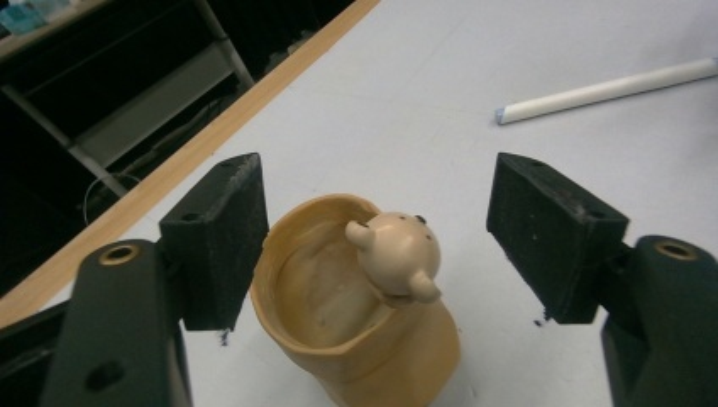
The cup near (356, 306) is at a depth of 16.7 cm.
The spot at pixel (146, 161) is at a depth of 157.4 cm.
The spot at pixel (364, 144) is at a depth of 31.7 cm.
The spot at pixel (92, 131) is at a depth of 137.1 cm.
